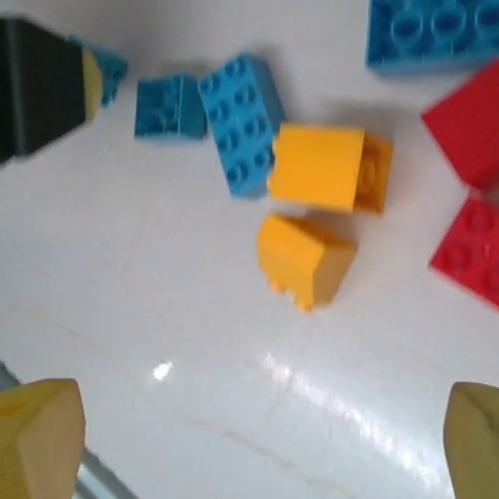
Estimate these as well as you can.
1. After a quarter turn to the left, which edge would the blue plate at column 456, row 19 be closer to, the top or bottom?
top
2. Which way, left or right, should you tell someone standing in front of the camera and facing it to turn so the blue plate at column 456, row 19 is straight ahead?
left
